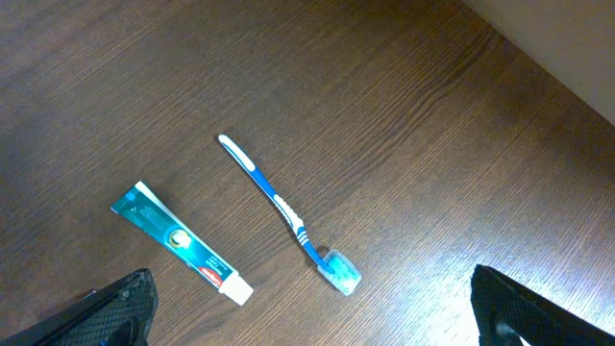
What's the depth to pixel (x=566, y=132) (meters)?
About 0.334 meters.
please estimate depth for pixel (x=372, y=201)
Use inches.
That's 11.9 inches.
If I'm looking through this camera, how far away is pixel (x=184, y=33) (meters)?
The depth is 0.340 meters.
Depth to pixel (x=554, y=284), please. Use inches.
Somewhere near 11.5 inches.
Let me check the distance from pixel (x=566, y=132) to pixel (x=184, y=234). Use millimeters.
I'd say 405 millimeters.
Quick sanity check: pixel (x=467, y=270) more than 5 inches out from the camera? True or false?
true
